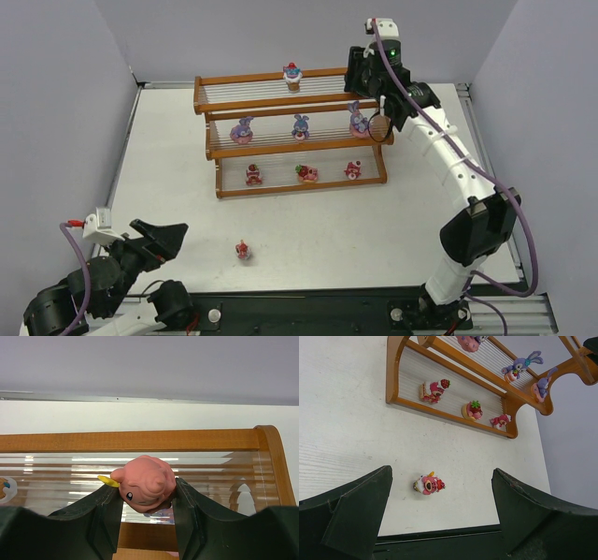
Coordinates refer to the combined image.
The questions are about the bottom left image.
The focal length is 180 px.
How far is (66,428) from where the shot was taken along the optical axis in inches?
20.87

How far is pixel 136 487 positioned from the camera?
98mm

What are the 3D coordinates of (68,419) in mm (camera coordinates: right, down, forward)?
(-238, -83, 540)

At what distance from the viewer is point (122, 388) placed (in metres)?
0.52

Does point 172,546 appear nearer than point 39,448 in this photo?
Yes

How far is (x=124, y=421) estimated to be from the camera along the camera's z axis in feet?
1.68

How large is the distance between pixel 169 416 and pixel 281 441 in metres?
0.36

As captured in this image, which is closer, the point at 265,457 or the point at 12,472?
the point at 265,457

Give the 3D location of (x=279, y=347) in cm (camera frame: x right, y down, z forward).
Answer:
(24.4, -18.7, 33.8)

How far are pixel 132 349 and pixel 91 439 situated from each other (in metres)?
0.29

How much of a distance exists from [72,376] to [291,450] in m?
0.59

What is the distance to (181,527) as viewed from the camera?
10.1 cm

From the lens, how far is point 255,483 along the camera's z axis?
16.1cm

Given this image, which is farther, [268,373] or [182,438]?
[268,373]

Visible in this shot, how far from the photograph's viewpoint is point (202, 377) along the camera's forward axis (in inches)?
17.27

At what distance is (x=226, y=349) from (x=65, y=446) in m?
0.35

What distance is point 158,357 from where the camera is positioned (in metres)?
0.40
